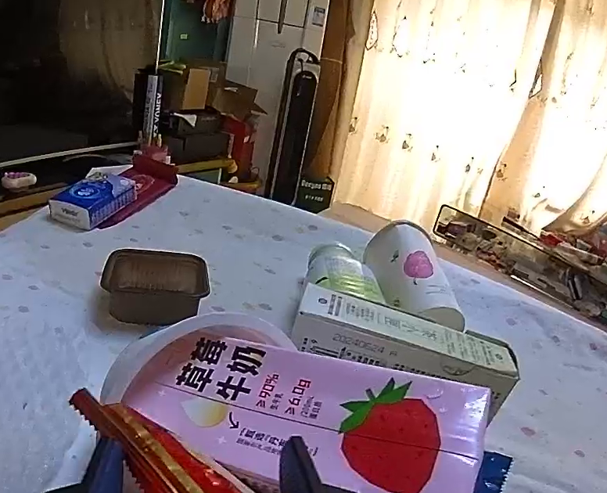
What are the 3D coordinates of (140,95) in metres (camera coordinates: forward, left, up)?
(1.969, 0.679, 0.688)

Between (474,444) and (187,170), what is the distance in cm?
200.6

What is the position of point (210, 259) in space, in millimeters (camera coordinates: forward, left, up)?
(405, 78, -11)

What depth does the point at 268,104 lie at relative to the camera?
2514 mm

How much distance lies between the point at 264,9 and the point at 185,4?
41.7 cm

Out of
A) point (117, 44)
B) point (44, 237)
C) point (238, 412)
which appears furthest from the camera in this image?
point (117, 44)

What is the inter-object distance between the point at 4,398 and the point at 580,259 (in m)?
2.592

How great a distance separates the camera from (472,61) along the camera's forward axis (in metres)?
2.508

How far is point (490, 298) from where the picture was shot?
43.3cm

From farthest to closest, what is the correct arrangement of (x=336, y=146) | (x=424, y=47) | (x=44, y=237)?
(x=336, y=146)
(x=424, y=47)
(x=44, y=237)

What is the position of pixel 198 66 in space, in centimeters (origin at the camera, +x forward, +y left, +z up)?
(209.9, 44.5, 85.1)

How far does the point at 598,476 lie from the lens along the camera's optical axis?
0.258 m

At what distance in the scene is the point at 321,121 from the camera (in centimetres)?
276.4

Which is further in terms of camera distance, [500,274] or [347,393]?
[500,274]

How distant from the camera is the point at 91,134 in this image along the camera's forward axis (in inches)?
72.58

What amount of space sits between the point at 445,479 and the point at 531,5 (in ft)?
9.445

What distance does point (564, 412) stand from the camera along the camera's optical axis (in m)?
0.317

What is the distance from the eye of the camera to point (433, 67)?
2.616 m

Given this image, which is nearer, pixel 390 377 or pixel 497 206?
pixel 390 377

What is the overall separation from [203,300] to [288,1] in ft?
8.113

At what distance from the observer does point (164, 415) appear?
145 millimetres

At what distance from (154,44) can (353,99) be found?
1.295 m
